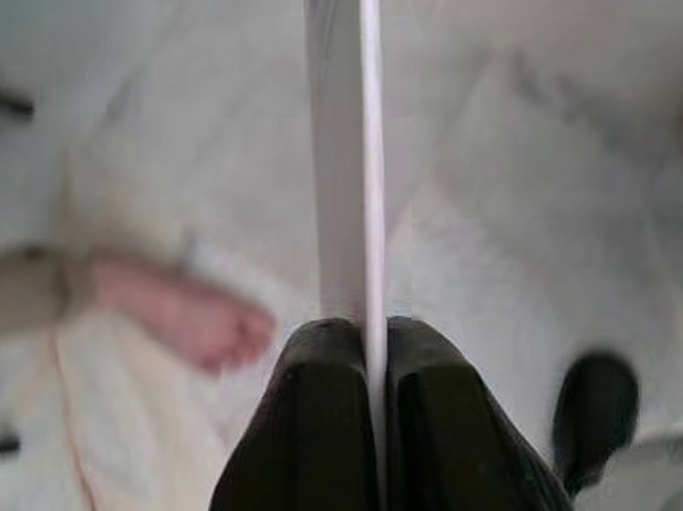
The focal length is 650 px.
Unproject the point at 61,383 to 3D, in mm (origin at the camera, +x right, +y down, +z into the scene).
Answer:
(-337, 154, 759)

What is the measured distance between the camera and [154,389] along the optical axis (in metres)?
0.732

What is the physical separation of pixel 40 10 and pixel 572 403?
80.9 centimetres

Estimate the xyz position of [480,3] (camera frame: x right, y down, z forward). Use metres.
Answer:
(0.142, -0.258, 0.689)

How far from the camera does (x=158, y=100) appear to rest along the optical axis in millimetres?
779

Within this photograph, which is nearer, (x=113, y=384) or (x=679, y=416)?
(x=679, y=416)

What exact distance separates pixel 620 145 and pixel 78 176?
2.018ft

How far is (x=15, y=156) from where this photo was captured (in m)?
0.835

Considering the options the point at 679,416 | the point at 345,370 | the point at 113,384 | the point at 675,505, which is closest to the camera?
the point at 345,370

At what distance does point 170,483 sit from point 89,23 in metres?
0.584

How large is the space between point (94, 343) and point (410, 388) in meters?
0.752

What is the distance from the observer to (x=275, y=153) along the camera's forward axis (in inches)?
28.33

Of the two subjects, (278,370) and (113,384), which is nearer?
(278,370)

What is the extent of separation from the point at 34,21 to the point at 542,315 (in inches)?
29.05

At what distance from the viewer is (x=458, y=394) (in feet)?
0.225

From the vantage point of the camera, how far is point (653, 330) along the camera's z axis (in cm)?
63.0

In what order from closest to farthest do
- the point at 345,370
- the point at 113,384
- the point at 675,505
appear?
the point at 345,370, the point at 675,505, the point at 113,384

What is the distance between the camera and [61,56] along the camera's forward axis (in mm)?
842

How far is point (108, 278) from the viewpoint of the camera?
661mm

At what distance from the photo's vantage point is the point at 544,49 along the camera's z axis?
0.674 m

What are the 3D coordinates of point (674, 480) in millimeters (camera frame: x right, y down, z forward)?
(157, 106, 307)

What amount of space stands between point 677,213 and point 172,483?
1.971ft

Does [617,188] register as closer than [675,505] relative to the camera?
No
